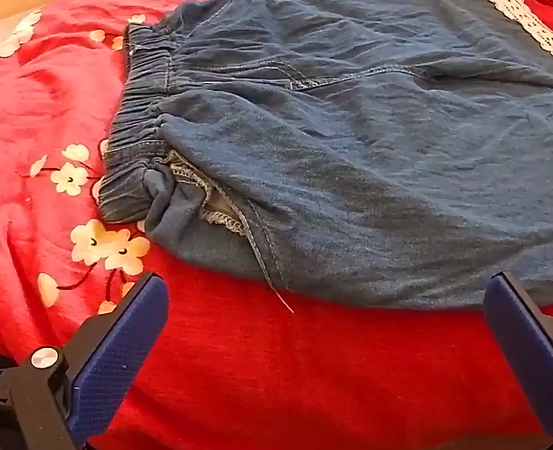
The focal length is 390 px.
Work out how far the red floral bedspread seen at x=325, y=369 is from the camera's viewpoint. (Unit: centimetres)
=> About 17.8 cm
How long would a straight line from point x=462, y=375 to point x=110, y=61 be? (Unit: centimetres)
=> About 34.8 cm
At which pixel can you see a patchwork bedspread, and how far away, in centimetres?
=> Patchwork bedspread not visible
